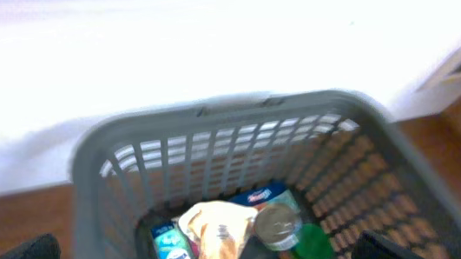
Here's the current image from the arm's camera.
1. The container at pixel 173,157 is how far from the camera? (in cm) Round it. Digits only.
42
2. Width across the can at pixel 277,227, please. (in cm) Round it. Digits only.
8
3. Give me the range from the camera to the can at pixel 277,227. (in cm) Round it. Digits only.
47
